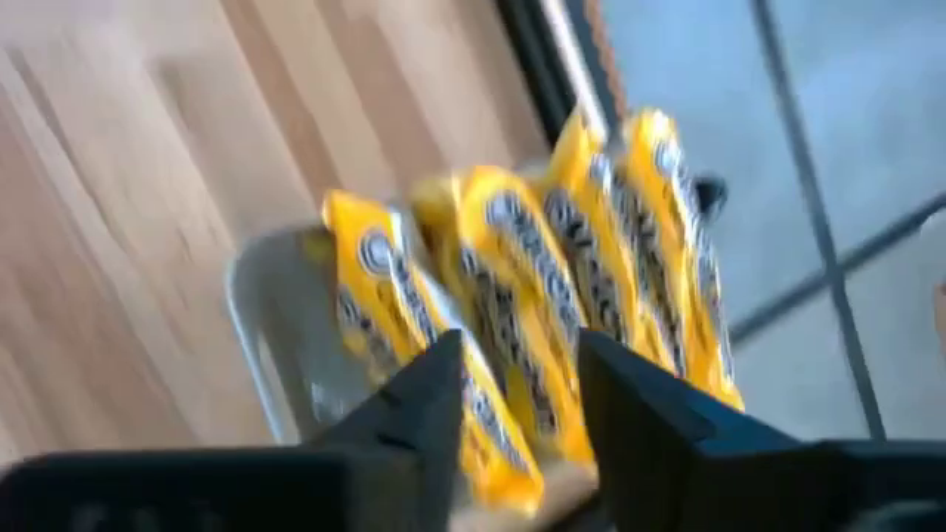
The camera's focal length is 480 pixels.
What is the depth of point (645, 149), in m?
0.19
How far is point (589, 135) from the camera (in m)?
0.19
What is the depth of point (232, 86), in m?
0.24
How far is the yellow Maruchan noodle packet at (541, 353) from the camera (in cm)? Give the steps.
Actual size ≈ 12.5 cm
Edges: (461, 177), (592, 463)
Apparent size = sqrt((592 - 461)^2 + (463 - 177)^2) = 315 px
Depth = focal length * actual size / apparent size = 480 * 12.5 / 315 = 19.0 cm
